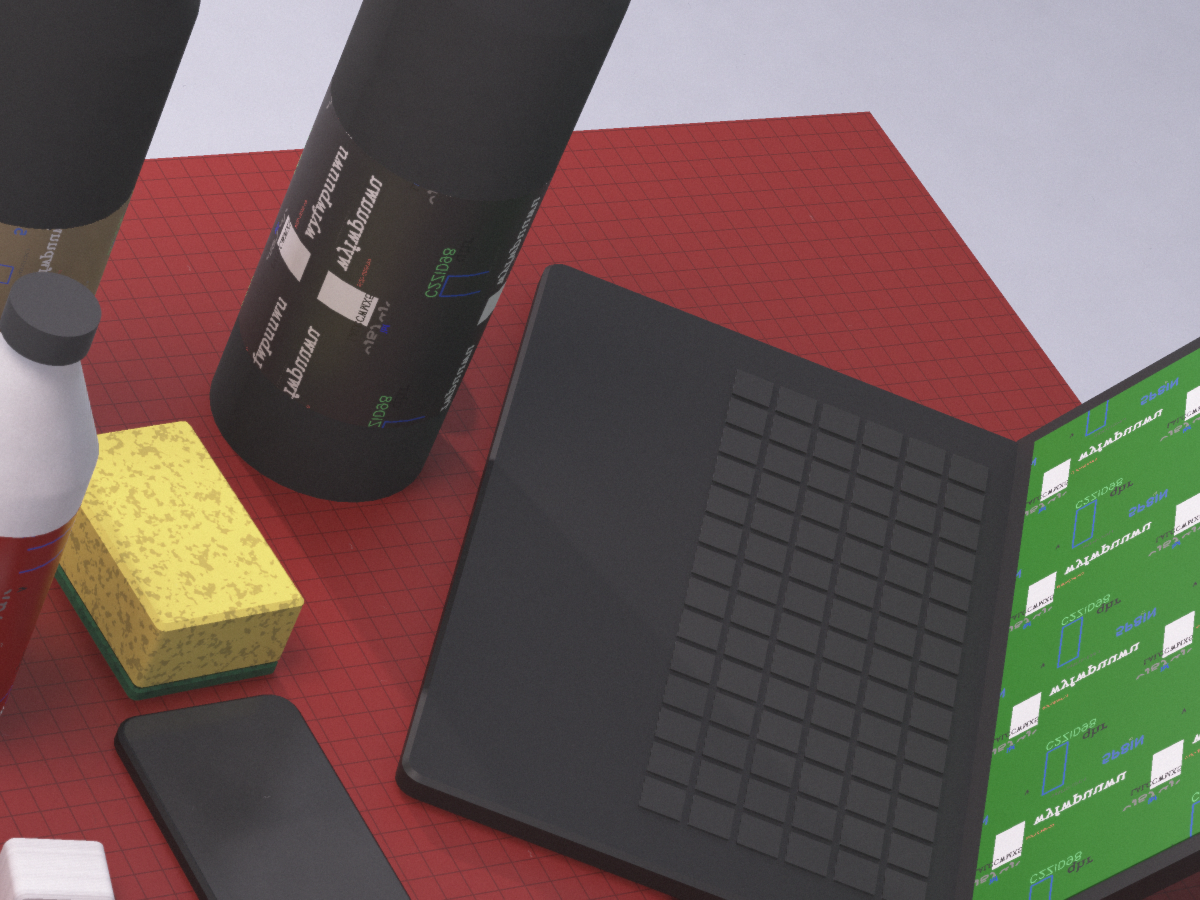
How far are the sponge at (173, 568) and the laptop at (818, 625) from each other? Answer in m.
0.28 m.

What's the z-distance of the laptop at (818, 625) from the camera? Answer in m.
1.72 m.

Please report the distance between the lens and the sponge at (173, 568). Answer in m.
1.57 m.

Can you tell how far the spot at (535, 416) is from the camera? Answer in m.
1.75 m.

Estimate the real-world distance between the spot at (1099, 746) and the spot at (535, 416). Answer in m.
0.27 m.

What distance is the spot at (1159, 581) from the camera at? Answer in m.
1.69 m.

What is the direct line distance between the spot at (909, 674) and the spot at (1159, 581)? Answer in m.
0.10 m.

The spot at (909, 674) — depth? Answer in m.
1.71 m.

